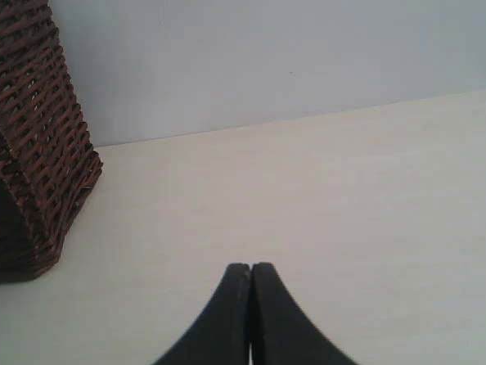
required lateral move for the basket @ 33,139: left
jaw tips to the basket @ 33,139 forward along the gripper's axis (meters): 0.294
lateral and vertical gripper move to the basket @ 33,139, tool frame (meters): left by 0.212; down by 0.029
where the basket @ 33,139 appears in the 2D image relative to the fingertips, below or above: above
